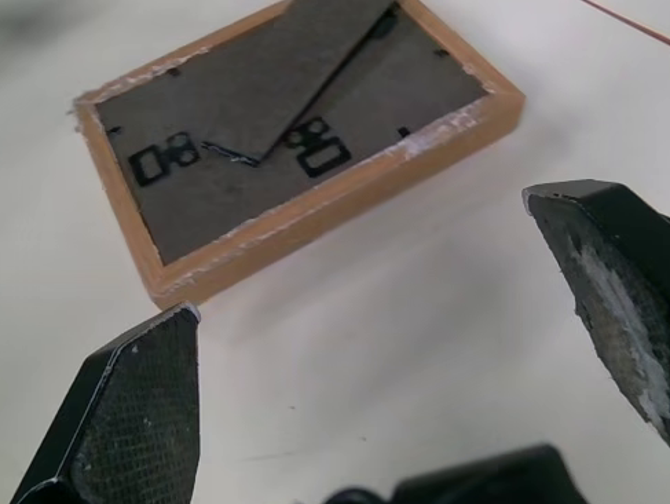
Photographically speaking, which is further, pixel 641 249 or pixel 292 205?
pixel 292 205

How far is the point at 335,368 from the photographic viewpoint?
17.4cm

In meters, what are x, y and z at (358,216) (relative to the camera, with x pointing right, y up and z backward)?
(0.008, 0.013, -0.196)

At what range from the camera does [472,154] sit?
210 mm

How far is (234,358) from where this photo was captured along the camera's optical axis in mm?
177

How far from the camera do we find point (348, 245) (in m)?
0.190

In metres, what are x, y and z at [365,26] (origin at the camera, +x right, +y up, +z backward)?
(0.012, 0.093, -0.221)

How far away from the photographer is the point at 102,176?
207mm

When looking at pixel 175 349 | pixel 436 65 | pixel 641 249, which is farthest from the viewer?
pixel 436 65

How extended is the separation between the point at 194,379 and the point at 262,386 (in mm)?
76

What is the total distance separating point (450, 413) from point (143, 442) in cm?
11.5

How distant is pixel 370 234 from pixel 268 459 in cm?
8.1

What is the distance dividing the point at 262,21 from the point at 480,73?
9.9 centimetres

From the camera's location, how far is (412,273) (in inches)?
7.43

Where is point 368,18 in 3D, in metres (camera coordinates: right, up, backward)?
(0.014, 0.097, -0.223)

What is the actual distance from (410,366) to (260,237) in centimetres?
6.5

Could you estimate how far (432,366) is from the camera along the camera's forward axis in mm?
177

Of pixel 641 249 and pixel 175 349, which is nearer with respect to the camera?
pixel 641 249

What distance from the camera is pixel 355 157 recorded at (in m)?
0.195

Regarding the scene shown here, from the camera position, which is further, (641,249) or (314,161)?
(314,161)

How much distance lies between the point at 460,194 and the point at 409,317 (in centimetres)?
5.2

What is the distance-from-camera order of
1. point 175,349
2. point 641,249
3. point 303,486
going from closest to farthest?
1. point 641,249
2. point 175,349
3. point 303,486

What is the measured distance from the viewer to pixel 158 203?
7.68 inches
